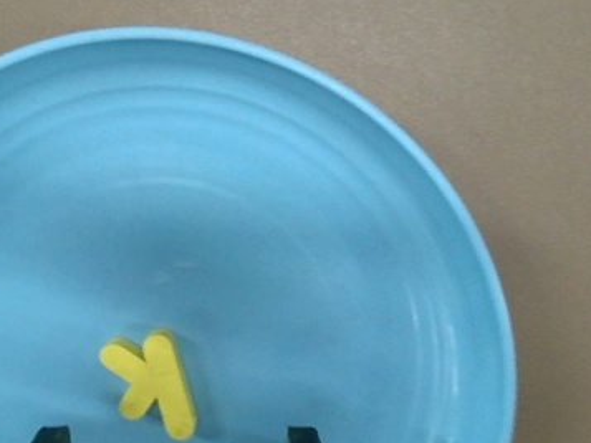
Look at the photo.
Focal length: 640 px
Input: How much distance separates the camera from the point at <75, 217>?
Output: 7.3in.
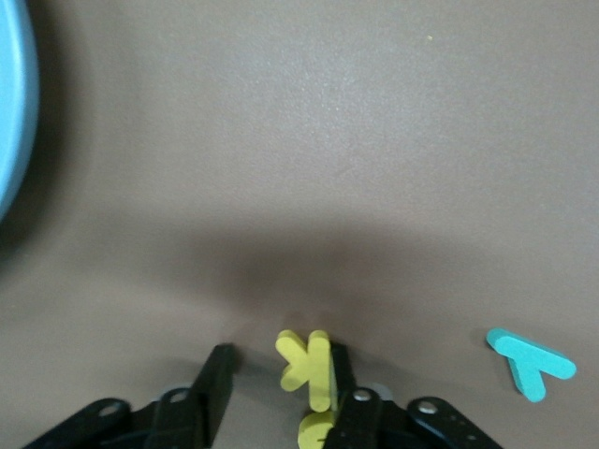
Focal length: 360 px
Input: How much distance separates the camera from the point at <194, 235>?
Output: 6.0in.
